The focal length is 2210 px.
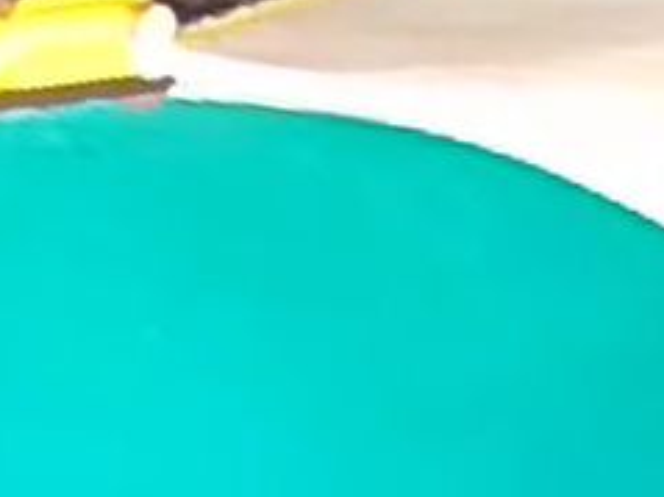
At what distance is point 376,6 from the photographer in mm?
479

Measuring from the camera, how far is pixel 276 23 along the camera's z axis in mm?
475

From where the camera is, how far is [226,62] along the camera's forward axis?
46.8 centimetres

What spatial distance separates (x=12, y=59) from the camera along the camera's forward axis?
505 mm

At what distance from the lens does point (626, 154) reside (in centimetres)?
40.2

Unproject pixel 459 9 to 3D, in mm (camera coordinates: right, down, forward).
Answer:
(27, -51, 471)

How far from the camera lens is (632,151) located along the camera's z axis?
40.1 centimetres

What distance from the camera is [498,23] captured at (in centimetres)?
46.2

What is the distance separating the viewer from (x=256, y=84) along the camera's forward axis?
0.47m

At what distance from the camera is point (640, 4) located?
45.4cm
